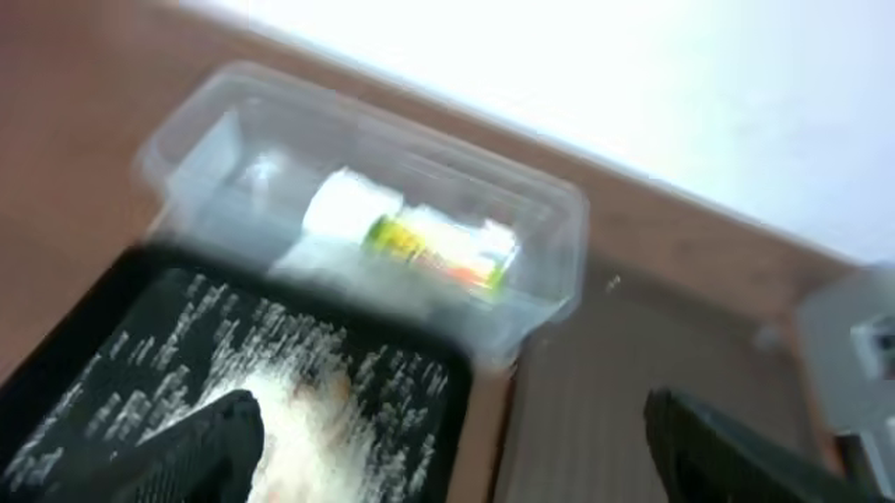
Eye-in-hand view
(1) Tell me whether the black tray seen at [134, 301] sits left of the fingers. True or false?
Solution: true
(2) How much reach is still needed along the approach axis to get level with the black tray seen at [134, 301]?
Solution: 21.8 centimeters
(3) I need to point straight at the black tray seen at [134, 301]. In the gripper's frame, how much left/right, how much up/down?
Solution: left 23.8 centimeters, down 11.1 centimeters
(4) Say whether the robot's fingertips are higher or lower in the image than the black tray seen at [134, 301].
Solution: lower
